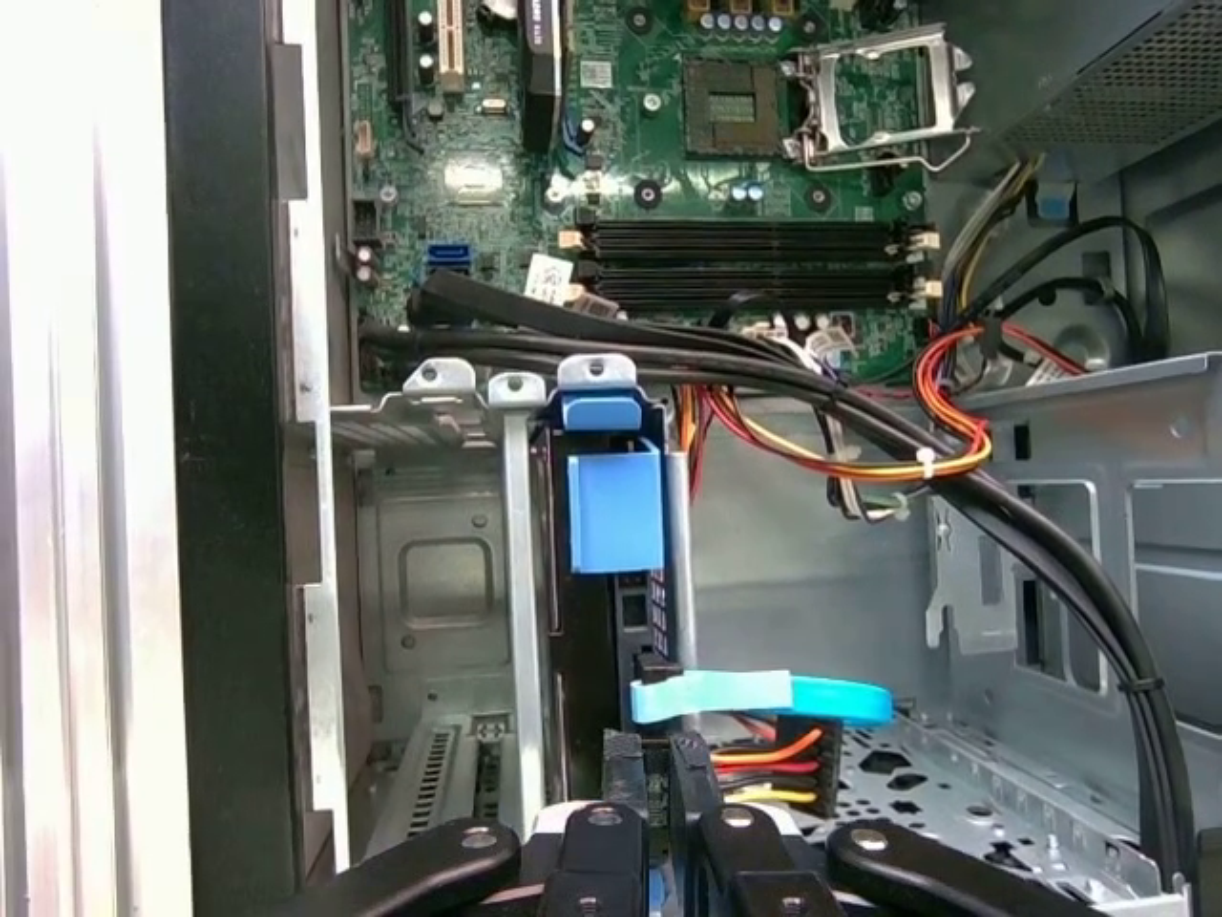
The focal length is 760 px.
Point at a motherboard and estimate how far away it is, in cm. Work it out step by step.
Pixel: (600, 138)
Edge pixels: (350, 188), (923, 188)
Span in the image = 923 - 350 = 573 px
True span ≈ 24.3 cm
Distance from the camera = focal length × true span / span in the image = 760 × 24.3 / 573 = 32.2 cm
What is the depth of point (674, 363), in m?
0.244
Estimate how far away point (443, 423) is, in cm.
21.2
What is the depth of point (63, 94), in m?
0.300
